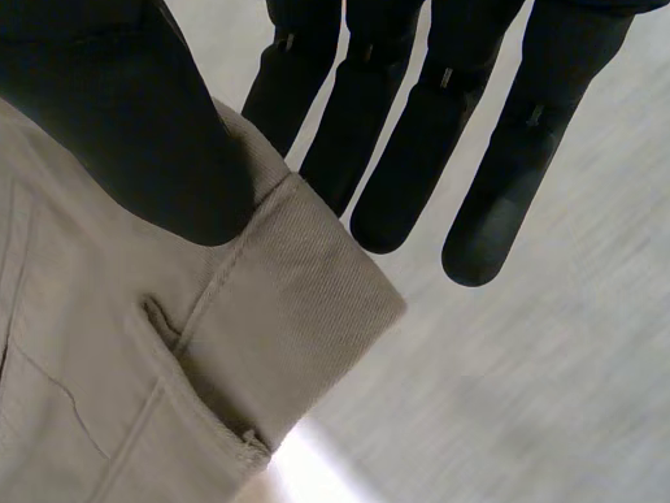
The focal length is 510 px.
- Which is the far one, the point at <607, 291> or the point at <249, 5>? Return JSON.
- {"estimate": "point at <249, 5>"}
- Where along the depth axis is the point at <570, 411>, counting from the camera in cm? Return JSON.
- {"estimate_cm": 49.6}
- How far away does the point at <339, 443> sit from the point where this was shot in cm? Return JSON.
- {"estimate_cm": 53.3}
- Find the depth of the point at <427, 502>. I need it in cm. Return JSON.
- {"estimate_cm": 51.0}
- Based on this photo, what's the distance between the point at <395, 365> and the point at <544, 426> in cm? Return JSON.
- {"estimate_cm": 15.4}
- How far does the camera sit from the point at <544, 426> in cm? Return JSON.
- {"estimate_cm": 49.9}
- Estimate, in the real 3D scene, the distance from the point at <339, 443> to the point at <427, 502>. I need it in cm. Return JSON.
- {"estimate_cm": 10.5}
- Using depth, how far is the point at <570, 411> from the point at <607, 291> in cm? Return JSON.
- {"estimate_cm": 12.1}
